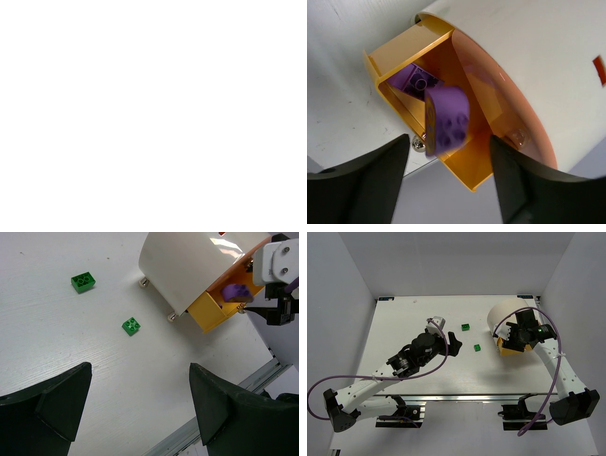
How much does the wrist need to advance for the fingertips to be even with the orange drawer near (400, 51)?
Answer: 4.6 cm.
I want to know how far the blurred purple lego near (447, 119) is from the camera.
Answer: 13.1 cm.
How far is the cream-white tub near (531, 47) from where the fingertips are?
Answer: 8.8 cm.
In order to align with the orange drawer near (400, 51), should the arm translate left or right?
Answer: Left.
